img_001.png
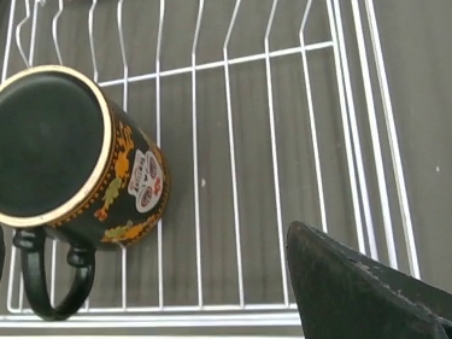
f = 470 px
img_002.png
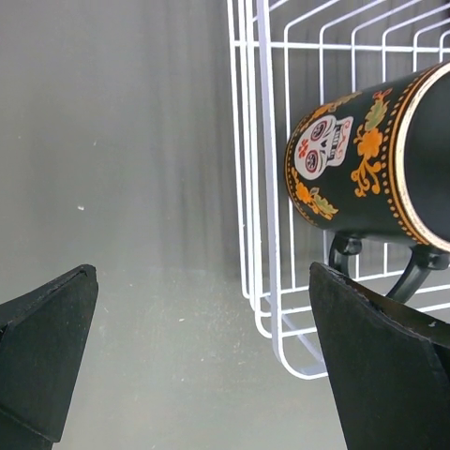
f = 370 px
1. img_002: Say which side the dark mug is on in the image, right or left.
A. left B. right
B
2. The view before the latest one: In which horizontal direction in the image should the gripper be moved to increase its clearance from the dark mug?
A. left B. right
B
